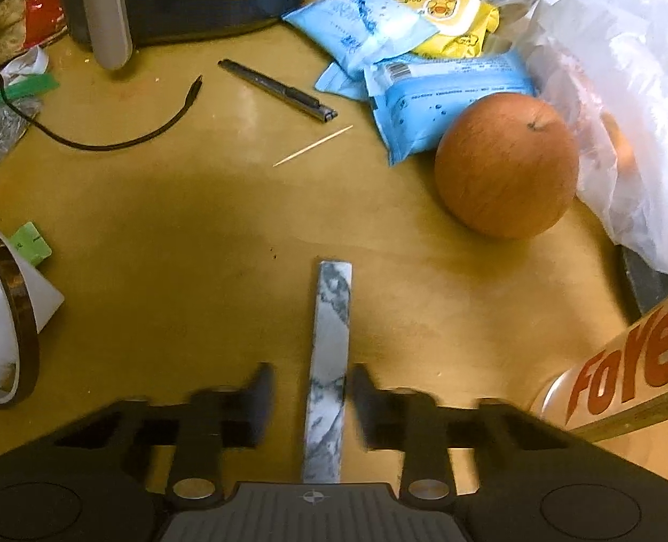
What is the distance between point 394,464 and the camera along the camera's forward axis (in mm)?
154

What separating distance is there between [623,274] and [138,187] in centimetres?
30.7

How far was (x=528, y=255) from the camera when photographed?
20.9 centimetres

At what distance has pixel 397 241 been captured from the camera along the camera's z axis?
0.208m

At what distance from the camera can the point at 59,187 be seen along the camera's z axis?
22.1 centimetres

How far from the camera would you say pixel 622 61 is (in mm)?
142

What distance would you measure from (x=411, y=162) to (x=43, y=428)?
0.835 ft

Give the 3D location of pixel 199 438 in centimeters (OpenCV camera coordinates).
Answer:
(-2.6, 3.2, 7.0)

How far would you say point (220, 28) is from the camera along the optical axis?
30.0 centimetres

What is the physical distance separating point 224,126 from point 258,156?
0.133 feet

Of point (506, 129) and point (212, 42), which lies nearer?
point (506, 129)

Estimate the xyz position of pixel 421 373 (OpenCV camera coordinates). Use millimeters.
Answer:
(40, 46, 174)

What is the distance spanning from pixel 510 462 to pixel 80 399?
182 millimetres

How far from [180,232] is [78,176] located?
101 mm

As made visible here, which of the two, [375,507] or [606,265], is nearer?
[375,507]

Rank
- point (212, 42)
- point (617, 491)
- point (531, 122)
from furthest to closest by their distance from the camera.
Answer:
point (212, 42)
point (531, 122)
point (617, 491)

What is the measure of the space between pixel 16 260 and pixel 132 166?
0.115m

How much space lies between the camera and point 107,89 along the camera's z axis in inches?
10.88

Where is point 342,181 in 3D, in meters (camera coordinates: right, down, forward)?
(0.005, -0.052, 0.228)

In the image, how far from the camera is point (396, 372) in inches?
6.85

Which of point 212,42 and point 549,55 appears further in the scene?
point 212,42

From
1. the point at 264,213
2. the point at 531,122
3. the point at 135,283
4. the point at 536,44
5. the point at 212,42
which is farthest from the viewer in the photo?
the point at 212,42

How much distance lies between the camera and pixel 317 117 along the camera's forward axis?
24.7cm
